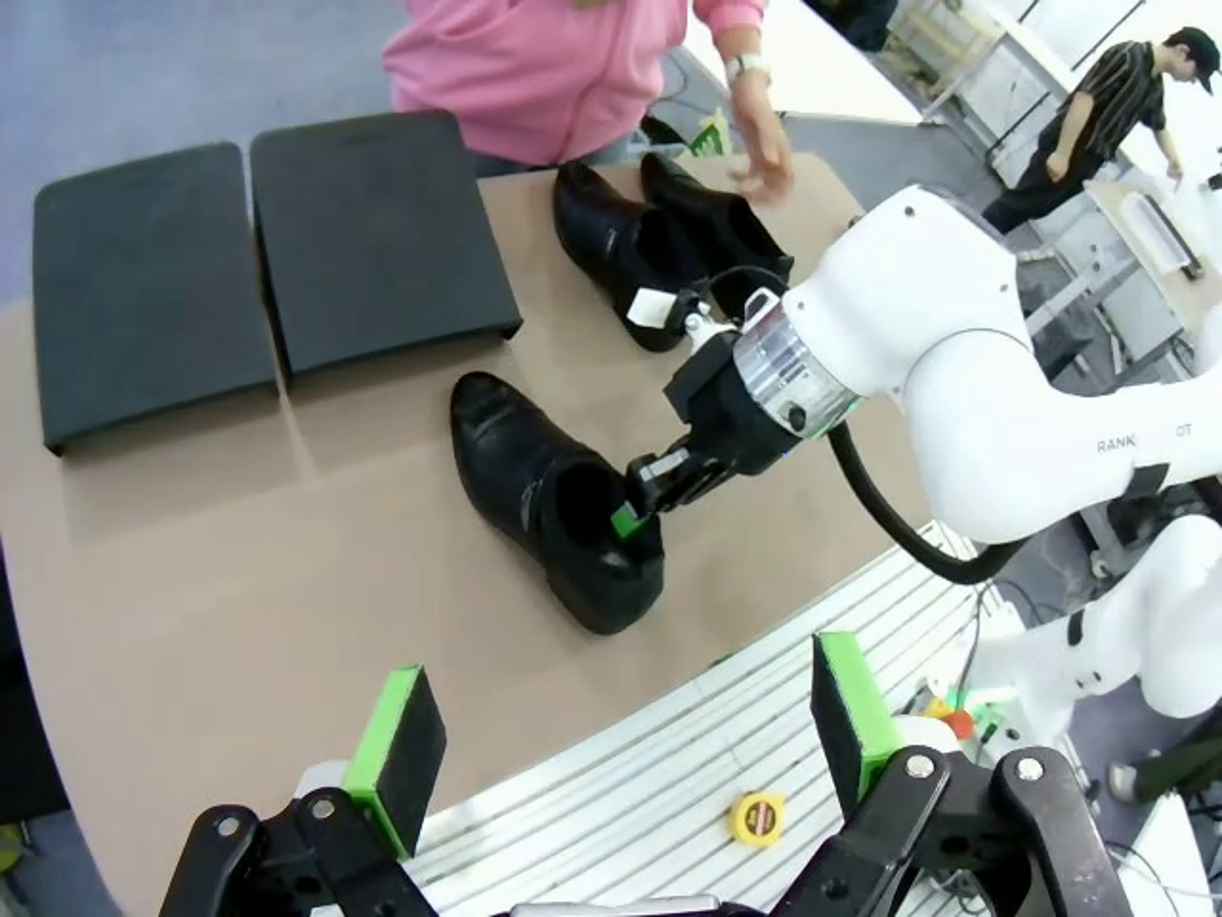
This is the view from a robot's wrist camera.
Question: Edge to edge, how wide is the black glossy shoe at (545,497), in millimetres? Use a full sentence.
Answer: Measured across, the black glossy shoe at (545,497) comes to 100 mm.

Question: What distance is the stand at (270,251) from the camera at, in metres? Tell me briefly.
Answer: The depth of the stand at (270,251) is 0.534 m.

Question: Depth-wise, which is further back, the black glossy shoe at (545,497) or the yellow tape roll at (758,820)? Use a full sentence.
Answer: Ranking the black glossy shoe at (545,497) and the yellow tape roll at (758,820) by depth, the farther comes out as the yellow tape roll.

